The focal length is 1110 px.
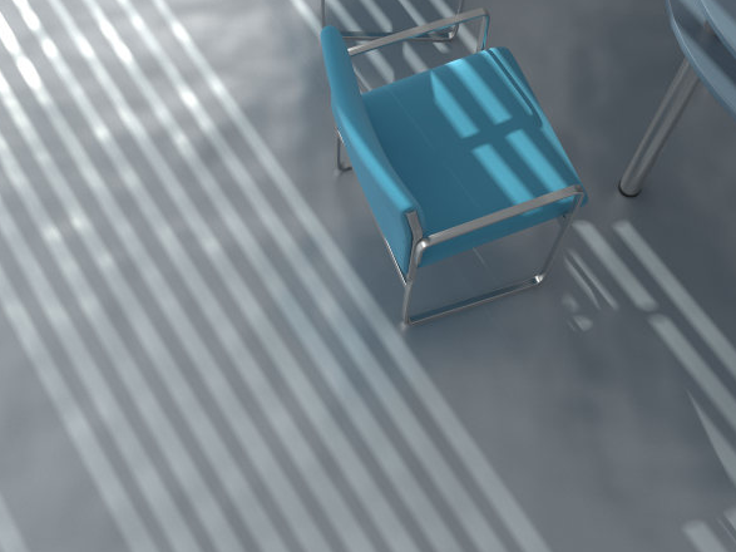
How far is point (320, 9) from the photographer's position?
10.9 ft

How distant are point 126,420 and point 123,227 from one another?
544 millimetres

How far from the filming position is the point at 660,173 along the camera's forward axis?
3142 millimetres

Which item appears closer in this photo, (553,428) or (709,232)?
(553,428)

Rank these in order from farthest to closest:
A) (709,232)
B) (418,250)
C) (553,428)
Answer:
(709,232) → (553,428) → (418,250)

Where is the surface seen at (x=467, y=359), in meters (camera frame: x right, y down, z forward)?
(0.25, 0.21, 2.91)

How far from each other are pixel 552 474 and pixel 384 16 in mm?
1426

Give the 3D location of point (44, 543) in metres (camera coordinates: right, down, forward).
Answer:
(-0.78, 0.65, 2.69)

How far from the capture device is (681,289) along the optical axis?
118 inches

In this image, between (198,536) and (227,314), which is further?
(227,314)

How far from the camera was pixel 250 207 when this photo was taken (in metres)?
3.05

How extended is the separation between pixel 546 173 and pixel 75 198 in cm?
129

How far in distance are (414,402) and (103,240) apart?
948mm

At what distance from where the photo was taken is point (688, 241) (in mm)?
3065

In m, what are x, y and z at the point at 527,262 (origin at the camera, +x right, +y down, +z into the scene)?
(0.43, -0.04, 3.02)

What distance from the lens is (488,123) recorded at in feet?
8.93

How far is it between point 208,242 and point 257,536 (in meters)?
0.80

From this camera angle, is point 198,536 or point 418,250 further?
point 198,536

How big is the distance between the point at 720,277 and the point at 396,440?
3.21ft

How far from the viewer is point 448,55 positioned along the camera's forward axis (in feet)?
10.7

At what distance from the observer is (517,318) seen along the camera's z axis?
296cm

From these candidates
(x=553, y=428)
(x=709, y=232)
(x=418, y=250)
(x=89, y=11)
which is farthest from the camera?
(x=89, y=11)

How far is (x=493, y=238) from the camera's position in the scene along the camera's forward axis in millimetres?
2632
